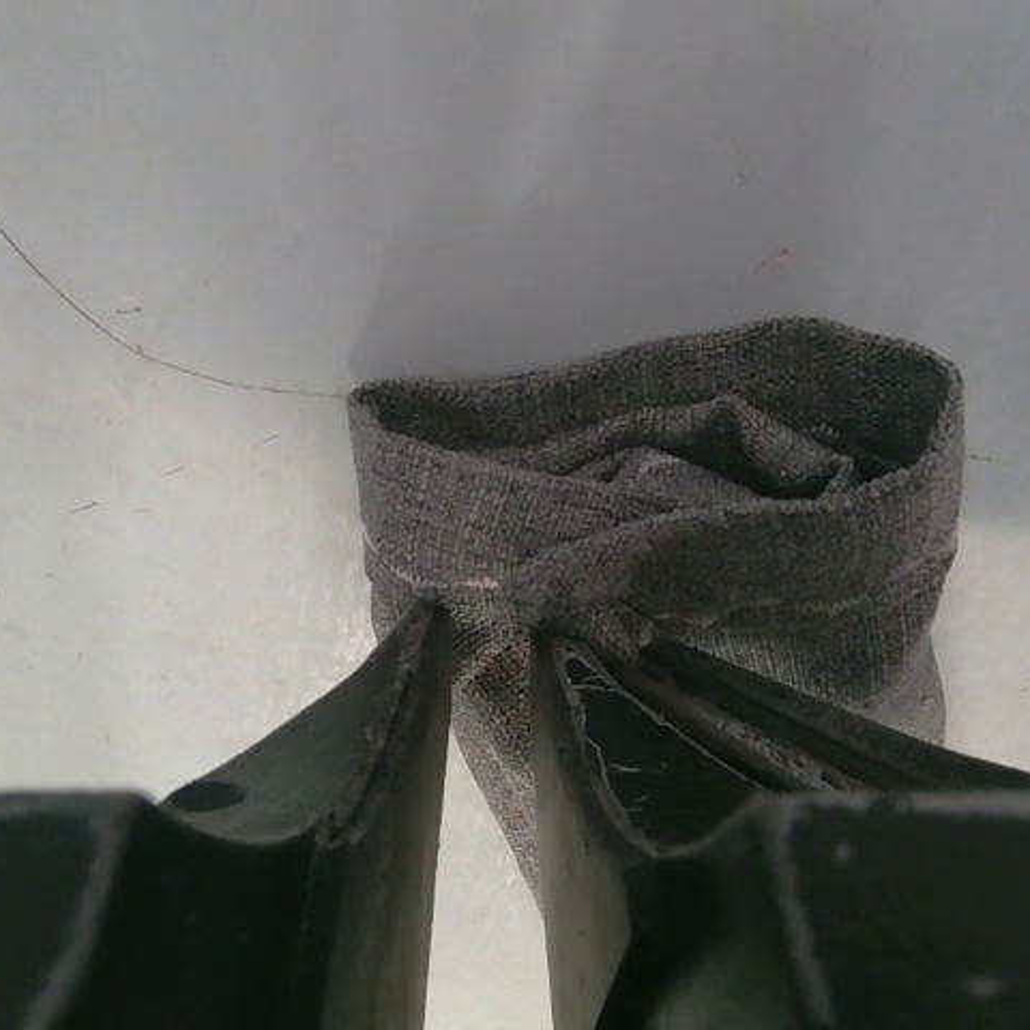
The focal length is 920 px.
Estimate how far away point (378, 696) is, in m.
0.10
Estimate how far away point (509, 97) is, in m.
0.12
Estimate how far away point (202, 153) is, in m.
0.12
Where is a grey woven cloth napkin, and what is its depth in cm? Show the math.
Pixel: (692, 492)
Edges: (460, 633), (952, 555)
Span in pixels = sqrt((952 - 460)^2 + (633 - 555)^2) = 498 px
Actual span: about 7.1 cm
Distance = focal length * actual span / span in pixels = 920 * 7.1 / 498 = 13.1 cm
